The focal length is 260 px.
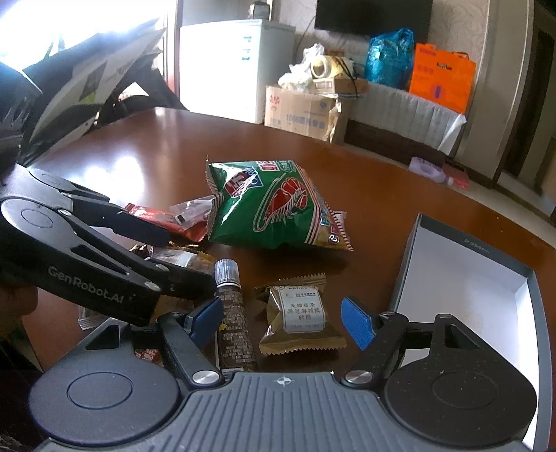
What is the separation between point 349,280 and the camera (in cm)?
22.8

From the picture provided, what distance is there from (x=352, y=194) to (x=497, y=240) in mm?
251

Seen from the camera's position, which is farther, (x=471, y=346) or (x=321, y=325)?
(x=321, y=325)

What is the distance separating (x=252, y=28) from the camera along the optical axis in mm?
1375

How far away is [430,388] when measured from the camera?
0.05 m

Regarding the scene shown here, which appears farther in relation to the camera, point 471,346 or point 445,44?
point 445,44

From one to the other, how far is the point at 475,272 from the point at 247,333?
0.842 ft

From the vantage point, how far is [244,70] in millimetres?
1620

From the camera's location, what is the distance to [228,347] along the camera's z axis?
156 mm

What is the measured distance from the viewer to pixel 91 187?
0.31m

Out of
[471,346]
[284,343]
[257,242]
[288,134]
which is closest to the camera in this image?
[471,346]

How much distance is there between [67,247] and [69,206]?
0.06 meters

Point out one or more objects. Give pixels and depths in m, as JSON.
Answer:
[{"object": "grey box", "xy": [410, 257], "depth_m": 0.201}, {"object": "tan packet", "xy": [301, 322], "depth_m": 0.163}]

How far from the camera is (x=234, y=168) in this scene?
230 mm

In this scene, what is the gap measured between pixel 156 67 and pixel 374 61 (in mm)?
1386

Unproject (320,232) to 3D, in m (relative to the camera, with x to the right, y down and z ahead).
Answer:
(0.031, -0.003, 0.224)

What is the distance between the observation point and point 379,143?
1.69 m

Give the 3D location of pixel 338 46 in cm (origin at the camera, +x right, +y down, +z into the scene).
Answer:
(45.5, -161.8, 173.5)
